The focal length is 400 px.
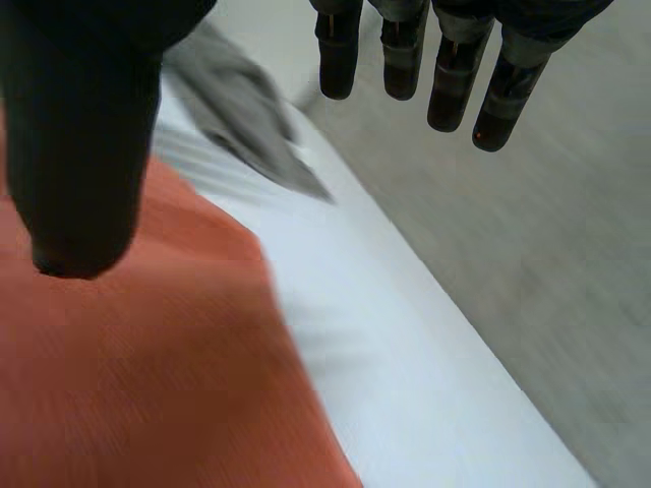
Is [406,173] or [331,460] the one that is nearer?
[331,460]

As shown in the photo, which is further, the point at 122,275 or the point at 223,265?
the point at 223,265

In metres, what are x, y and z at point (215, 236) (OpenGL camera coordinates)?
(-0.079, 0.003, -0.295)

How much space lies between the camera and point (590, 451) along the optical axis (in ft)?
1.629

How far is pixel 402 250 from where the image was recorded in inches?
25.08

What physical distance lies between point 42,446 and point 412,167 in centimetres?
66.6

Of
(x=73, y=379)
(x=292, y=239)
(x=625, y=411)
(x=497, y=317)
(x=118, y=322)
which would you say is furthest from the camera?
(x=497, y=317)

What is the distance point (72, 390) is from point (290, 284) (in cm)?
19.4

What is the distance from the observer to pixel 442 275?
0.651m

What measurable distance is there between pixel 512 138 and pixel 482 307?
0.263 m

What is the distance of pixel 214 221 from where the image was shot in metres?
0.301

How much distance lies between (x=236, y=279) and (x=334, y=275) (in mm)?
145

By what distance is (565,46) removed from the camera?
58.2 centimetres

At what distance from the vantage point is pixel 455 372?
0.433 meters

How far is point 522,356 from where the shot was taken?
0.560 metres

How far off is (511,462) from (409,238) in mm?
389

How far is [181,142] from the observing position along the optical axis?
1.263 feet

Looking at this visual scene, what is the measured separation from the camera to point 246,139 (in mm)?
458

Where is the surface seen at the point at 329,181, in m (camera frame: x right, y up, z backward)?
(0.011, 0.092, -0.626)

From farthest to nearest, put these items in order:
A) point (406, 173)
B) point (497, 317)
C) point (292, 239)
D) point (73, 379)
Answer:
point (406, 173), point (497, 317), point (292, 239), point (73, 379)

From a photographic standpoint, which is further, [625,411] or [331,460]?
[625,411]

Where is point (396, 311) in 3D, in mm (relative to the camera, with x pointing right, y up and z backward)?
(82, -78, -442)

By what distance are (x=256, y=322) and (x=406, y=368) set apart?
170mm
